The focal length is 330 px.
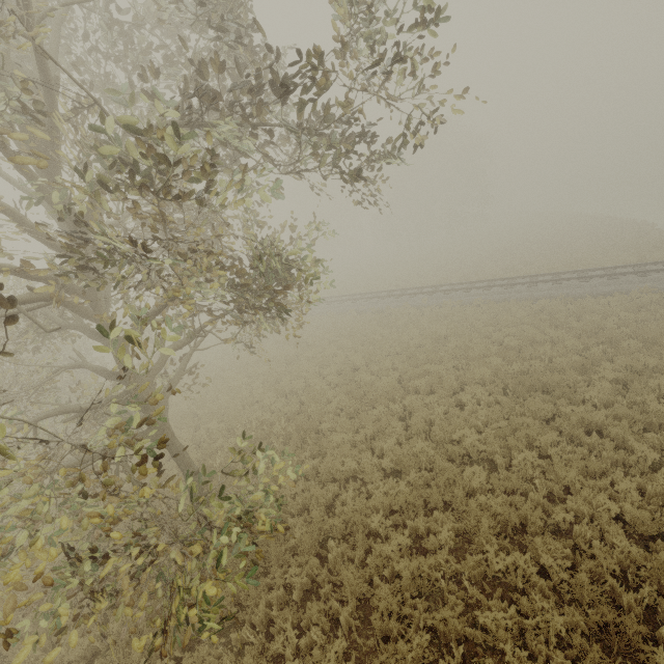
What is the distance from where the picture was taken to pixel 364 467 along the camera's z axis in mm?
9344

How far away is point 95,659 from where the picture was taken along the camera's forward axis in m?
6.19

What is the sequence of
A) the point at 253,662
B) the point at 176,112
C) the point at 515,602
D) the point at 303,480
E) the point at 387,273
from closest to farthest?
the point at 176,112 → the point at 253,662 → the point at 515,602 → the point at 303,480 → the point at 387,273

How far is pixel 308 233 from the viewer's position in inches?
311

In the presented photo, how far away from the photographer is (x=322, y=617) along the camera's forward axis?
19.0 feet

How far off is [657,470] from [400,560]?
615 centimetres

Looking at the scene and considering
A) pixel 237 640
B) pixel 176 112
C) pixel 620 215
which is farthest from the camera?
pixel 620 215

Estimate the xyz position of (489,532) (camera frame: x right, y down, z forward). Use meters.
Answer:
(3.31, 4.23, 7.00)

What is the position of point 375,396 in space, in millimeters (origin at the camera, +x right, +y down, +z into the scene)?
(1623, 2444, 12516)

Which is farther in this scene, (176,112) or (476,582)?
(476,582)

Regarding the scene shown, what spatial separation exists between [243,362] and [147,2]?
50.3ft

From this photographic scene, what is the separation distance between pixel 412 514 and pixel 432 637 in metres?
2.05

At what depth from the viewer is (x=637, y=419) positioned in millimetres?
8617

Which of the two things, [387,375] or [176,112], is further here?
[387,375]

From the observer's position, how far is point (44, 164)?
385 cm

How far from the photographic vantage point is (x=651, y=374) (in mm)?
10188

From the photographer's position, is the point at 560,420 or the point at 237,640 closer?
the point at 237,640

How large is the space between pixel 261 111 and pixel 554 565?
874 cm

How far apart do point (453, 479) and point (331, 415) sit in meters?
4.85

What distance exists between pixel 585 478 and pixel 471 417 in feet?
11.0
